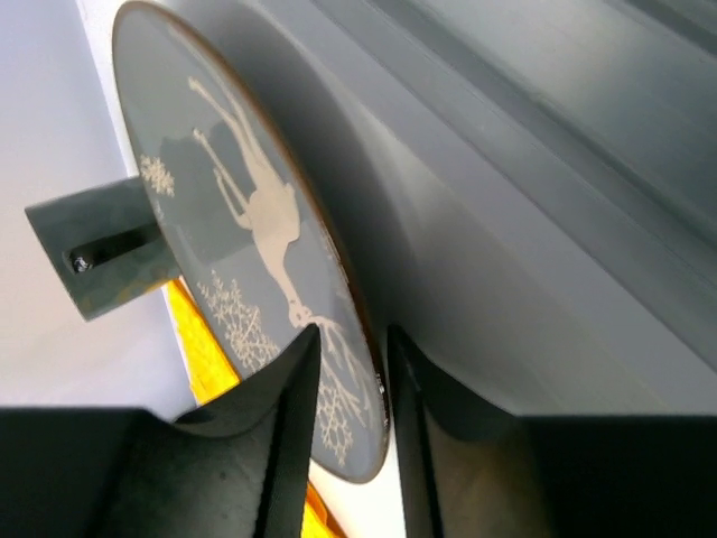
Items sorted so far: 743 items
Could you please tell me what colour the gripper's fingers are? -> Black
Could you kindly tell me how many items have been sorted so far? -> 743 items
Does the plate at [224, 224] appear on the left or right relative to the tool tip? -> Left
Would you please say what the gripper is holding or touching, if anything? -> The rim of a round, flat disc, it appears
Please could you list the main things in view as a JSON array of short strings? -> ["round grey disc with a deer design", "dark grey block with a slot", "yellow object", "grey ridged surface", "black gripper fingers"]
